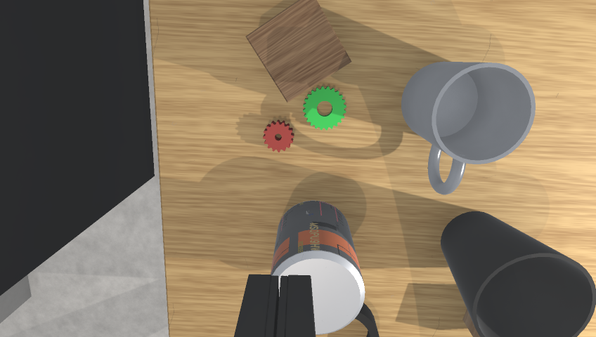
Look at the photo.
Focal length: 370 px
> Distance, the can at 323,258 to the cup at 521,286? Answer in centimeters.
~20.4 centimeters
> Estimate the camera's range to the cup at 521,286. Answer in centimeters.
~34.4 centimeters
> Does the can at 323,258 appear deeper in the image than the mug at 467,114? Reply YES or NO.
NO
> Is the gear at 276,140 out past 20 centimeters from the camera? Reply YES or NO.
YES
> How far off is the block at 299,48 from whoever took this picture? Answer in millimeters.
~281 millimeters
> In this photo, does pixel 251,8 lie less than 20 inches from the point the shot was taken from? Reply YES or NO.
YES
